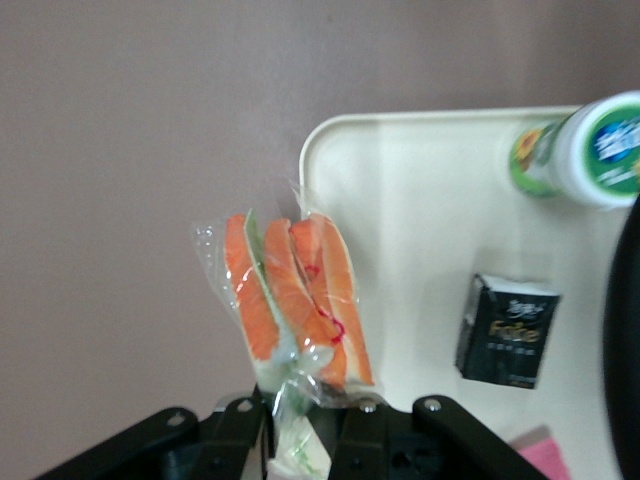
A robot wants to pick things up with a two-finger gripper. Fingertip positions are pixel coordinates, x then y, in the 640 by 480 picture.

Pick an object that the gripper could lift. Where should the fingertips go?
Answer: [[438, 317], [558, 331]]

